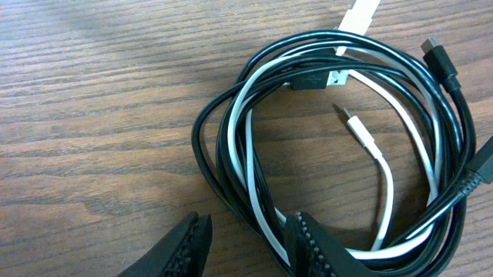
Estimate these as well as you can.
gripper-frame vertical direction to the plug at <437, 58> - up
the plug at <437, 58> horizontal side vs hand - right
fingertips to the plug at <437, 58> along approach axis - 66 millimetres
